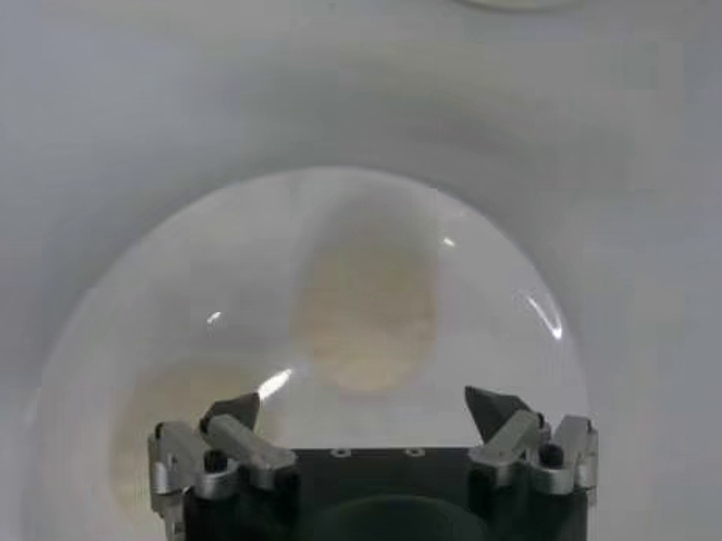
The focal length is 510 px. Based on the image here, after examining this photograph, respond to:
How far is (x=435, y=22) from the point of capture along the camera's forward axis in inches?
12.04

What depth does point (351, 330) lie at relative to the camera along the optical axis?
0.285 meters

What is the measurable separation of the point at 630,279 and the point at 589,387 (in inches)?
3.12

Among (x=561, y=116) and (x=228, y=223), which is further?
(x=561, y=116)

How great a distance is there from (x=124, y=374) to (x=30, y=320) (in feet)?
0.175

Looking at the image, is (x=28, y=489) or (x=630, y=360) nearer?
(x=28, y=489)

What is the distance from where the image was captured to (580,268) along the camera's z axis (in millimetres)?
341

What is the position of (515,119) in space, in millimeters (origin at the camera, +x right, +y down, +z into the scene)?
(96, -94, 324)

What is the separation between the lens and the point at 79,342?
0.230m

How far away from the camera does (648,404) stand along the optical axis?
36.1 cm

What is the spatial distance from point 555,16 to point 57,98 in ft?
0.972

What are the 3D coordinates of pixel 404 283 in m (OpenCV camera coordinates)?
(0.024, 0.008, 0.289)

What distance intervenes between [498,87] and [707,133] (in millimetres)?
172

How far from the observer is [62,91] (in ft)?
0.804

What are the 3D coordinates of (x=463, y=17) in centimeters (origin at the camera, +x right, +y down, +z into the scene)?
(6.1, -15.2, 31.1)

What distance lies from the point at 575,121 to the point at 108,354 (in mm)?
311

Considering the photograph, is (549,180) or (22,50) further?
(549,180)

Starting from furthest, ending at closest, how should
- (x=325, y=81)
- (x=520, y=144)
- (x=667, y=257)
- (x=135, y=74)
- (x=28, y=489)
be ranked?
(x=667, y=257), (x=520, y=144), (x=325, y=81), (x=135, y=74), (x=28, y=489)

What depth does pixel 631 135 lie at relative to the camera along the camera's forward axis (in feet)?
1.155

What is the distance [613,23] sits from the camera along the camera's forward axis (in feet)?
1.134

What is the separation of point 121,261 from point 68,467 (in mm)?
102

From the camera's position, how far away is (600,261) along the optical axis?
346 mm

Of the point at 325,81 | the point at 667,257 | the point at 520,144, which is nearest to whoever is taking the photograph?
the point at 325,81
